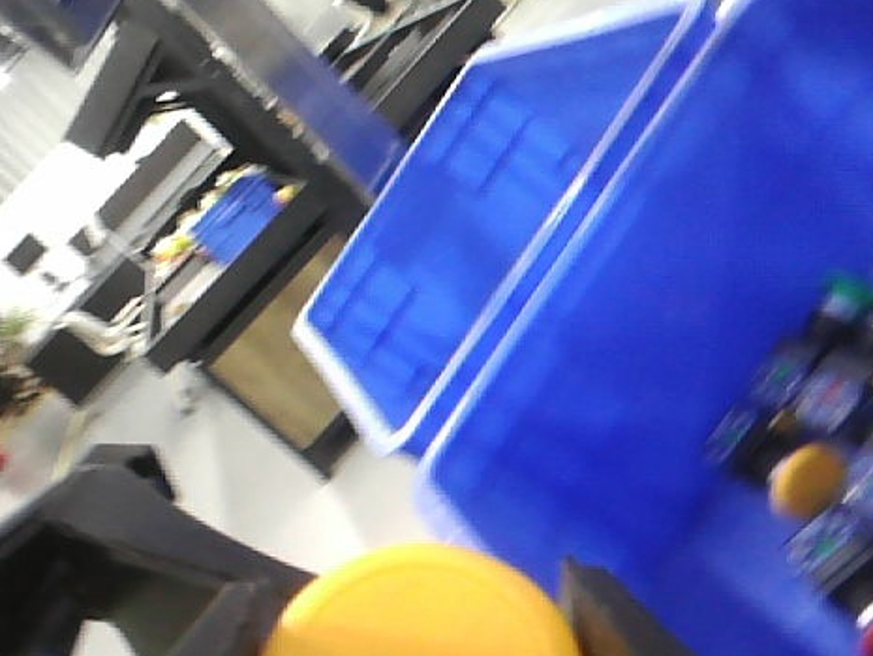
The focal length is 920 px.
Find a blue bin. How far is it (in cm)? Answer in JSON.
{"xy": [425, 290], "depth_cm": 93.4}
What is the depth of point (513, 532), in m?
0.505
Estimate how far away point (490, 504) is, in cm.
50.2
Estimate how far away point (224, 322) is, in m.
2.883
